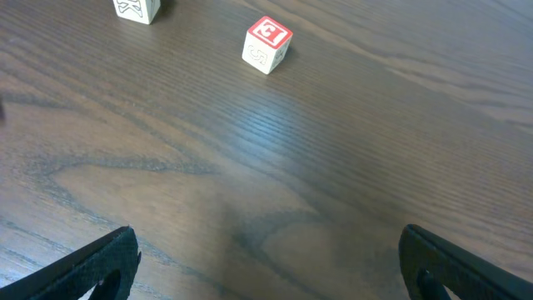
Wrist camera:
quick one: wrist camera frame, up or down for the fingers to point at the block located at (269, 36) Up.
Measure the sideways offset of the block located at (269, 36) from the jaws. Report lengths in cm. Right: 0.3 cm.
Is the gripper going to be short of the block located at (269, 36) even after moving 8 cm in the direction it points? Yes.
